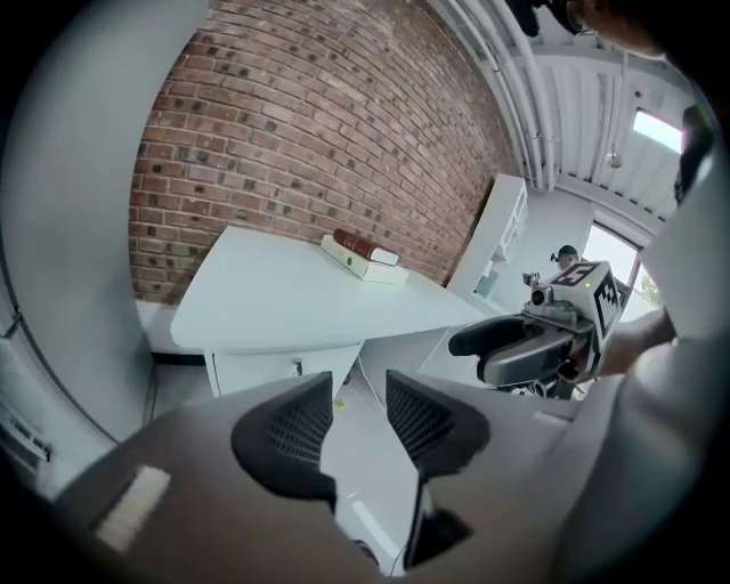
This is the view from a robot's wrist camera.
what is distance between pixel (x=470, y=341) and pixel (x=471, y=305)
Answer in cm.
Best guess: 151 centimeters.
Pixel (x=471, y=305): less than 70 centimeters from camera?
no
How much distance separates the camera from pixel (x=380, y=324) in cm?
34 centimeters or so.
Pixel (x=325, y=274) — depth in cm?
Close to 47 centimeters.
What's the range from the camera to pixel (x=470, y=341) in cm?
The camera is 17 centimeters from pixel (x=470, y=341).
